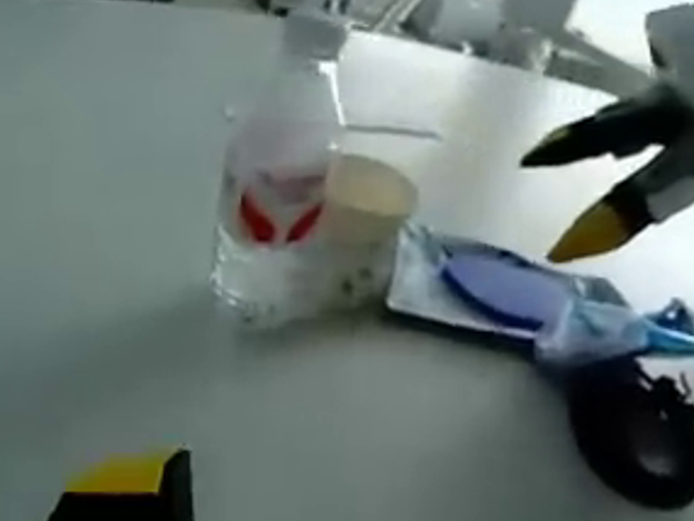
Input: For the surface at (446, 13) and the surface at (661, 517), which is farther from the camera?
Output: the surface at (446, 13)
Input: What's the z-distance of the surface at (517, 159) from the camera, in m?
Output: about 0.708 metres
Input: Please tell me the depth of the surface at (398, 505) as seen from the camera. Give it in m.
Output: about 0.231 metres
Input: Does the gap between the lens and the surface at (368, 373) exceed 0.1 metres? Return a boolean.
Output: true
Input: What's the spatial distance between the surface at (84, 315) and the surface at (446, 13), in m?
Output: about 2.465 metres
Input: Let me know the depth of the surface at (317, 446). Give it in m.
Output: about 0.250 metres
